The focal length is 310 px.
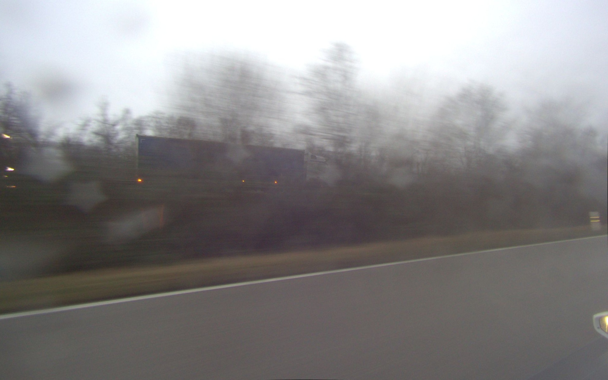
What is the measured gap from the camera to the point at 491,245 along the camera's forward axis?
353 inches

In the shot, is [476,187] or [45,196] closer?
[45,196]

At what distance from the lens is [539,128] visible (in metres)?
19.5

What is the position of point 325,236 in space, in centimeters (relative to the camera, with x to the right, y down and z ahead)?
(67, 150, 1114)

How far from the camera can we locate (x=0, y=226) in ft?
24.4

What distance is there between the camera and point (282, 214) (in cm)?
1067

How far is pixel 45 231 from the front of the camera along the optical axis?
22.2 feet

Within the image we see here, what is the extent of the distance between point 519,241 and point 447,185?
5175 millimetres

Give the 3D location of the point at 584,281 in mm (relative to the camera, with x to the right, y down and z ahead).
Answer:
(4939, 1528, 5545)

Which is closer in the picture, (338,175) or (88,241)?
(88,241)

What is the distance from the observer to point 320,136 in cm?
1314

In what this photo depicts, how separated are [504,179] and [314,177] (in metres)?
12.9

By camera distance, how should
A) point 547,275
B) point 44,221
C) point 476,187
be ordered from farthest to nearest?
point 476,187, point 44,221, point 547,275

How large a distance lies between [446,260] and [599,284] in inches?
101

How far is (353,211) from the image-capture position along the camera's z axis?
11.5 m

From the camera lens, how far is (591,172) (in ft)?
84.8

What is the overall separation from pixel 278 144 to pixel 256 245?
11.3 ft

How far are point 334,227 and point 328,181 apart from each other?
2265 millimetres

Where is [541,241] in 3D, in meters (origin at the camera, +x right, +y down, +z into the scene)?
(7.78, 1.55, 10.30)

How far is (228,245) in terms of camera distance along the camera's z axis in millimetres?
10473

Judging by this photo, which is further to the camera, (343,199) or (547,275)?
(343,199)

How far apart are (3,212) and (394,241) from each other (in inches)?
406

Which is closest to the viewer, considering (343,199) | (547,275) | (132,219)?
(547,275)
